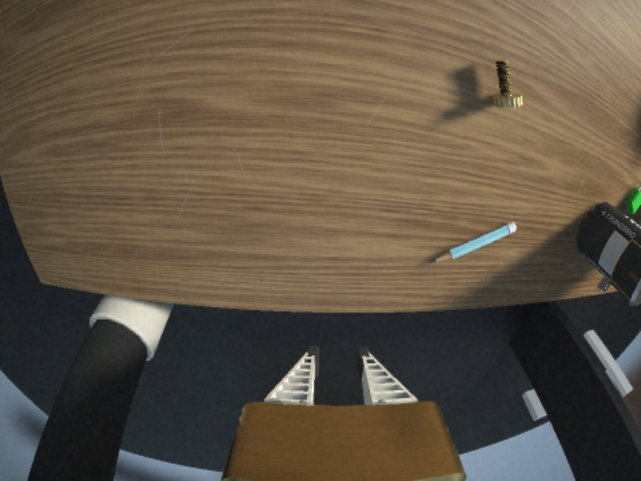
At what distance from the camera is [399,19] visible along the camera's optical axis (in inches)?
5.60

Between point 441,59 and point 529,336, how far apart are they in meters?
1.756

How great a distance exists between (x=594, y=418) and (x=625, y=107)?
4.774 ft

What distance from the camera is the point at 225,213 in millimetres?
212

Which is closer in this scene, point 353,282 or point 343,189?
point 343,189

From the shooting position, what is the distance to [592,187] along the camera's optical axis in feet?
0.696

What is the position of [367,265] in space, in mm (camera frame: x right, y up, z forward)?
(41, -21, 247)

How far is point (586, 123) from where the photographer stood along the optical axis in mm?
174

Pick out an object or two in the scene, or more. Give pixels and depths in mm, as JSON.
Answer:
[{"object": "charger", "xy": [633, 199], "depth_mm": 207}, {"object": "can", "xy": [622, 251], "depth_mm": 174}, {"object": "pencil", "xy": [477, 242], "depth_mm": 231}, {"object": "bolt", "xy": [506, 95], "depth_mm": 155}]

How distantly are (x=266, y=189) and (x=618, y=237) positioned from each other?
34.8cm

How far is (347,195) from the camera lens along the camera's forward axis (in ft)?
0.691

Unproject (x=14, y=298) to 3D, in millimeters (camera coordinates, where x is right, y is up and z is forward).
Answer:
(-2047, -384, 1105)

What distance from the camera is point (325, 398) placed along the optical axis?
5.366 ft

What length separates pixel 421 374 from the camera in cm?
156.0

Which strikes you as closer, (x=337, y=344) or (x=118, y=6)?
(x=118, y=6)

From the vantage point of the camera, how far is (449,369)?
1566 mm

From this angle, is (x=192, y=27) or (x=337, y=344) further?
(x=337, y=344)

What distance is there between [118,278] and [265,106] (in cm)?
22.3
